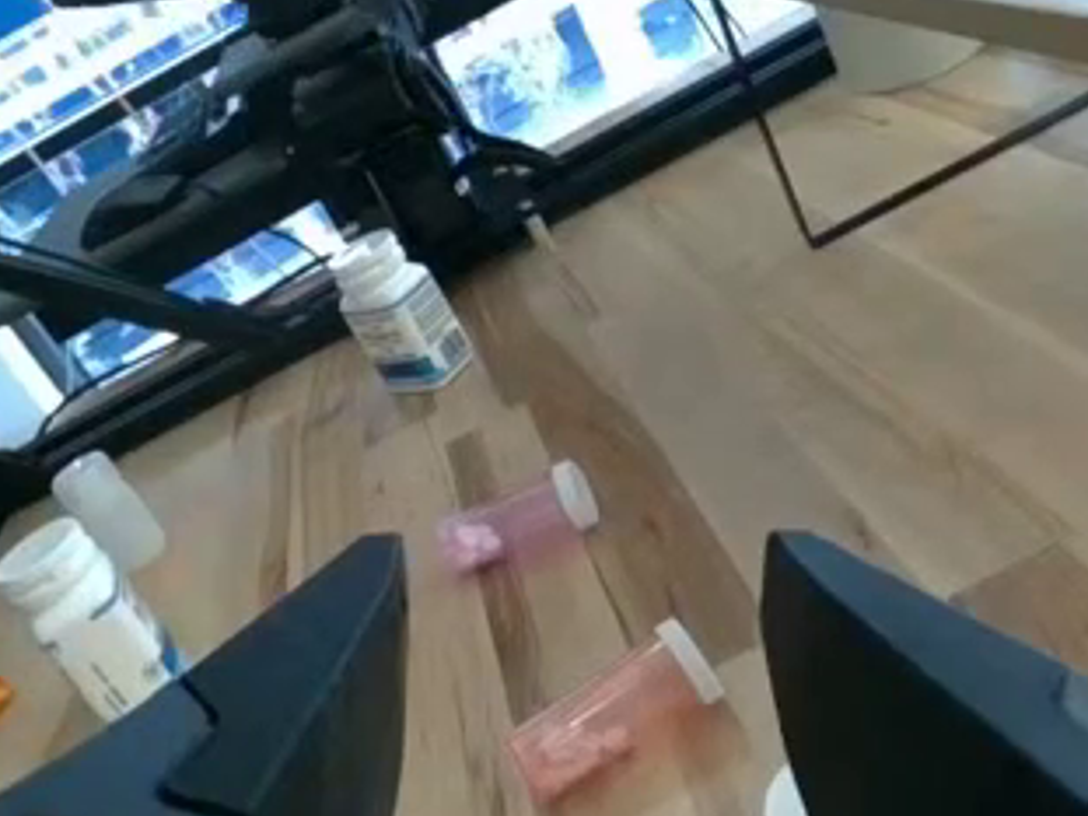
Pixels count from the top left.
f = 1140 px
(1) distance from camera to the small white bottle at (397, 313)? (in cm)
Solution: 59.0 cm.
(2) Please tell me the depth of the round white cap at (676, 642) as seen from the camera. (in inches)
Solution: 13.2 in.
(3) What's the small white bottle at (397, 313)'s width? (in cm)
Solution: 5.0 cm.
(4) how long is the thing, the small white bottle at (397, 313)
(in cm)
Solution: 8.7 cm.
